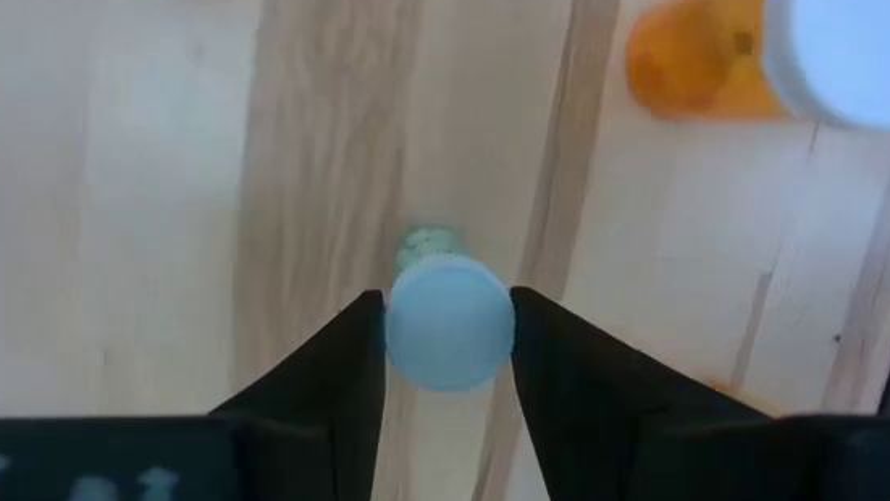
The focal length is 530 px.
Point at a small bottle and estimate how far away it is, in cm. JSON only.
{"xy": [451, 322], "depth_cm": 9.0}
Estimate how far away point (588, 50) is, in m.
0.156
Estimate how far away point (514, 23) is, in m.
0.152
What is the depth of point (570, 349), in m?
0.075
